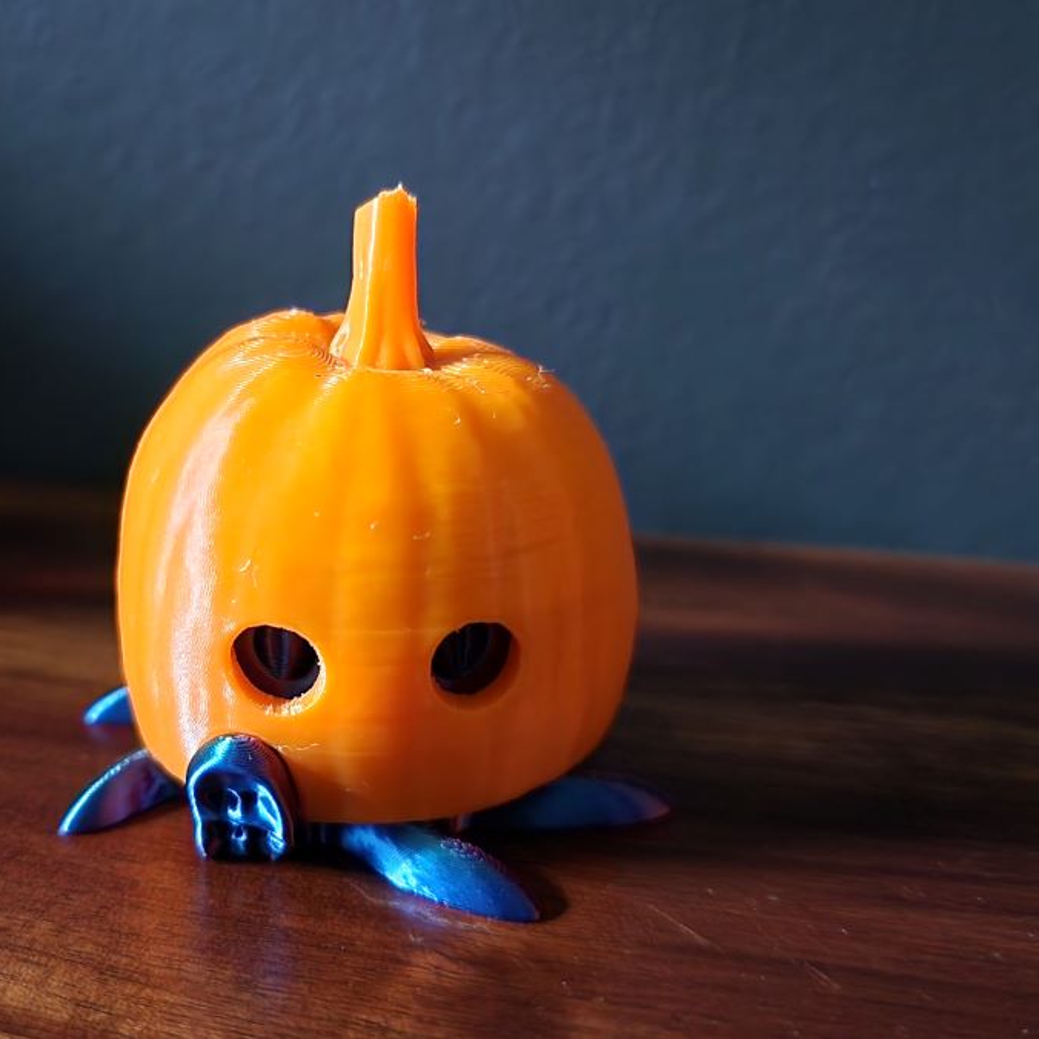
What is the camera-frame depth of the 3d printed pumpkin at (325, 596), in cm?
22.6
